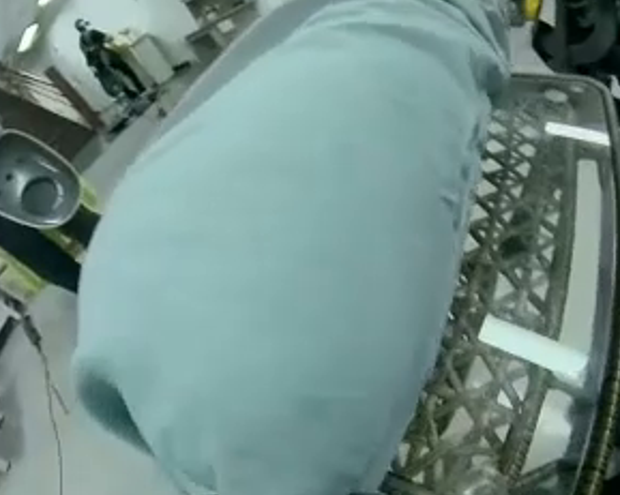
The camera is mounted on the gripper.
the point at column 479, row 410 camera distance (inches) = 7.4
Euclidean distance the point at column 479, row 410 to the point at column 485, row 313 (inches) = 3.1
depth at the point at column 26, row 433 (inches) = 51.4
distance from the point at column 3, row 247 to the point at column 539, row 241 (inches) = 69.5
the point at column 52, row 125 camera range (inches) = 184.1
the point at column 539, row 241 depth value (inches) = 10.4
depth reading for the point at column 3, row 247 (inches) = 44.1
